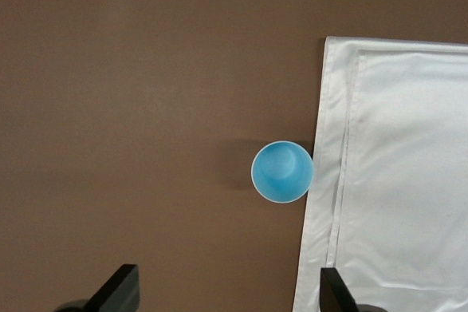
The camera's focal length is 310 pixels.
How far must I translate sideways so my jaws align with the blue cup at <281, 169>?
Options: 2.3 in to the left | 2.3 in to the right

2.3 in to the right

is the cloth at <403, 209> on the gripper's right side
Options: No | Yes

Yes

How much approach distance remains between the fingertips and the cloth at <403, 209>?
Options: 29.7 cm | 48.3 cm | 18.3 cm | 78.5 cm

29.7 cm

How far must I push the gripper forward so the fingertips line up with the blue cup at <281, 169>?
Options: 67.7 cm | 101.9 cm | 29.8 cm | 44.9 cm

29.8 cm

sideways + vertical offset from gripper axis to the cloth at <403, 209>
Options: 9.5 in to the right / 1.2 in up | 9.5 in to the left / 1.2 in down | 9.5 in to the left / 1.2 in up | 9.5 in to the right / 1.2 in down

9.5 in to the right / 1.2 in down

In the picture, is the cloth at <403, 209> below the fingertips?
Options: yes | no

no

